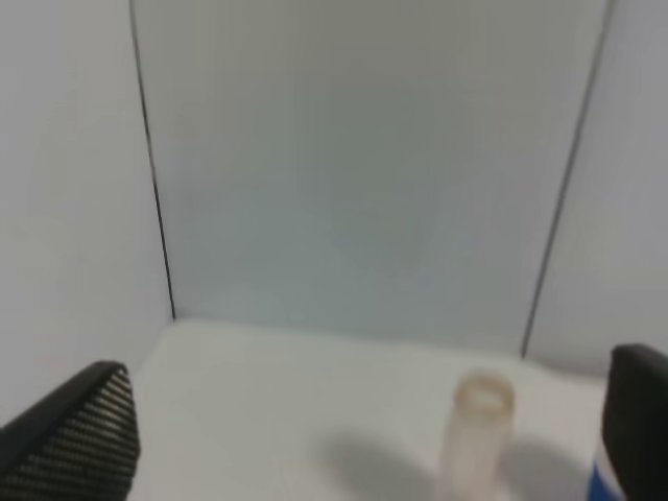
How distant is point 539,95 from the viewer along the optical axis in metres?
0.55

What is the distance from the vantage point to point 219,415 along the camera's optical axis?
1.960 feet

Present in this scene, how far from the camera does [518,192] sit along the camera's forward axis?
0.60m

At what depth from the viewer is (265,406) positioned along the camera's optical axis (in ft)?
2.01

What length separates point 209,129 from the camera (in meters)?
0.63

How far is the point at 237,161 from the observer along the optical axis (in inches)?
25.20

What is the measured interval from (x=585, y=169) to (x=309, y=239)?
0.904 ft

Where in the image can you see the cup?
(600, 483)

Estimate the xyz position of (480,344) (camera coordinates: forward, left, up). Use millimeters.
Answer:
(691, -160, -107)

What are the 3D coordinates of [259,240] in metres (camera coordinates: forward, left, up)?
(0.683, 0.080, 0.007)

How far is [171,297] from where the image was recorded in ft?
2.46

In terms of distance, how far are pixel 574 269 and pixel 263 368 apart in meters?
0.33

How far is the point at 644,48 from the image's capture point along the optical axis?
1.679 feet

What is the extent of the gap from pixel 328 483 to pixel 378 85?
1.135 feet

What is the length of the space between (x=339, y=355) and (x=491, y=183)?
248 mm
